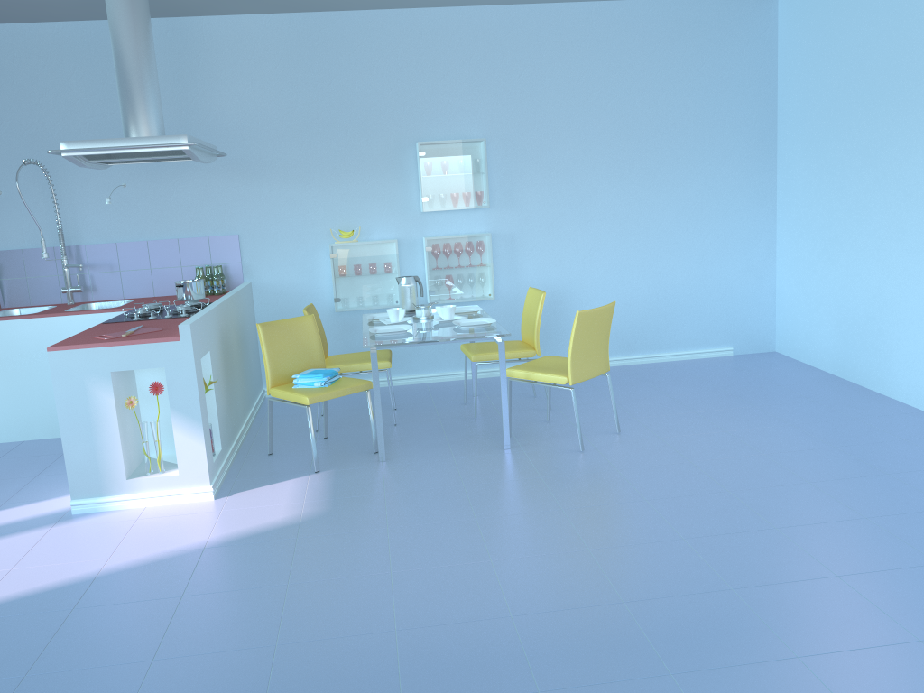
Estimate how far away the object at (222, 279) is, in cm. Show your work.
Edges: (220, 265), (224, 293)
Real size ≈ 18.1 cm
Size in the image = √((224 − 220)² + (293 − 265)²) = 28 px
Focal length ≈ 800 px
Distance from the camera = focal length × real size / size in the image = 800 × 18.1 / 28 = 517.1 cm
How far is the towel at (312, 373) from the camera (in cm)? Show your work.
Edges: (292, 376), (338, 373)
Real size ≈ 23.9 cm
Size in the image = √((338 − 292)² + (376 − 373)²) = 46 px
Distance from the camera = focal length × real size / size in the image = 800 × 23.9 / 46 = 415.7 cm
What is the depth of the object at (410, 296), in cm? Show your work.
Edges: (410, 275), (410, 313)
Real size ≈ 23.1 cm
Size in the image = 313 − 275 = 38 px
Distance from the camera = focal length × real size / size in the image = 800 × 23.1 / 38 = 486.3 cm
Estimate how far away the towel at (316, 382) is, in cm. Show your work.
Edges: (293, 381), (342, 377)
Real size ≈ 25.0 cm
Size in the image = √((342 − 293)² + (381 − 377)²) = 49 px
Distance from the camera = focal length × real size / size in the image = 800 × 25.0 / 49 = 408.2 cm
